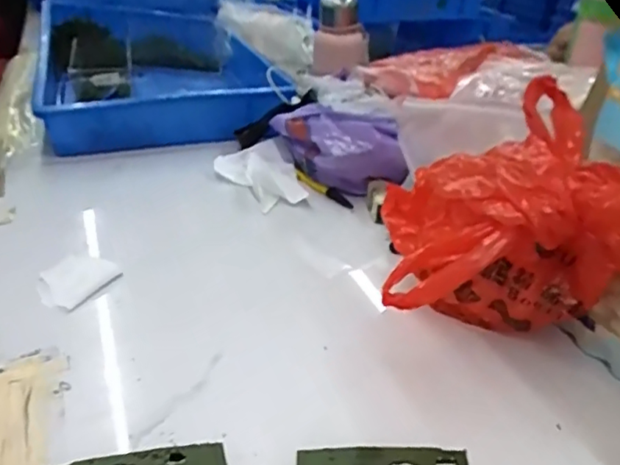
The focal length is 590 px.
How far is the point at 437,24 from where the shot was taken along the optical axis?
1343 mm

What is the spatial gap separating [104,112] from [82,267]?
0.276 meters

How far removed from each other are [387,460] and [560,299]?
0.588ft

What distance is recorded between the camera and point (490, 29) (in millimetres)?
1474

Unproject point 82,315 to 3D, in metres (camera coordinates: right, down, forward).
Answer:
(-0.195, 0.071, 0.495)

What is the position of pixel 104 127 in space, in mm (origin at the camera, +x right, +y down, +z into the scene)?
(-263, -134, 742)

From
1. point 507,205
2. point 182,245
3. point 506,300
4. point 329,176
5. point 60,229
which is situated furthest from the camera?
point 60,229

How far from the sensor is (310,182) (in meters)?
0.741

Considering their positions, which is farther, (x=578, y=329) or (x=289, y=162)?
(x=289, y=162)

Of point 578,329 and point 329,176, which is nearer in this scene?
point 578,329

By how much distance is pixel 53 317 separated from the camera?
19.69 inches

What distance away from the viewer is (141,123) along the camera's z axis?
0.784 metres

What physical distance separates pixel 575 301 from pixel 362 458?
194 mm

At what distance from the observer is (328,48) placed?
38.48 inches

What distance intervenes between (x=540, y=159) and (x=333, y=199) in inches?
12.82

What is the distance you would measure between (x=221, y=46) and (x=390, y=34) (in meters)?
0.371

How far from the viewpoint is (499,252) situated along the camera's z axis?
1.284ft

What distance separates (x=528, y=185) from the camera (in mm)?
378

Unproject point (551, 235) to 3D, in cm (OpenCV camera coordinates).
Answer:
(15.7, 0.2, 38.4)

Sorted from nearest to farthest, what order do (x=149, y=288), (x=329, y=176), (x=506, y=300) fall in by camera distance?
(x=506, y=300)
(x=149, y=288)
(x=329, y=176)

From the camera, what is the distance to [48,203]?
0.754 metres

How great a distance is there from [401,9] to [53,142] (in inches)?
36.17

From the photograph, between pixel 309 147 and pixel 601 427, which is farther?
pixel 309 147
